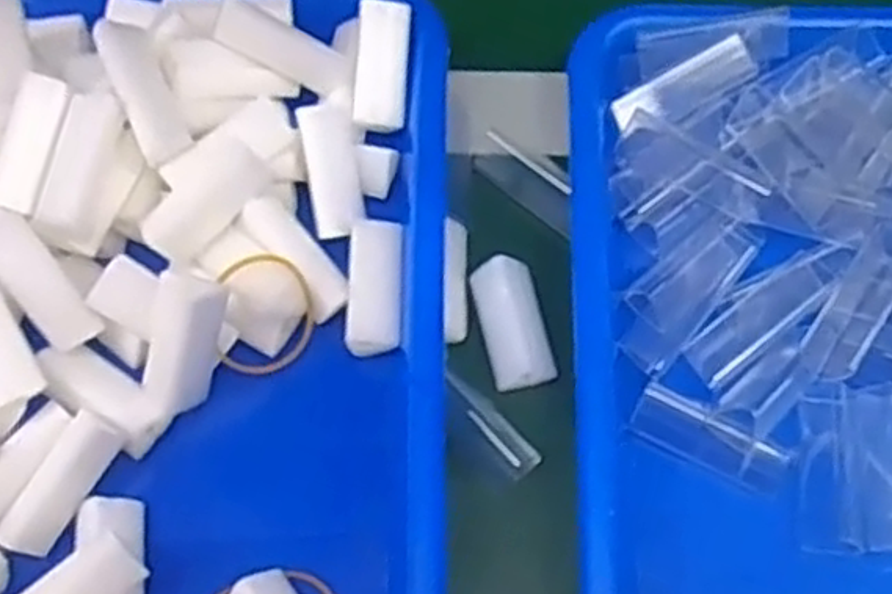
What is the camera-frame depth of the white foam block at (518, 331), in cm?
34.9
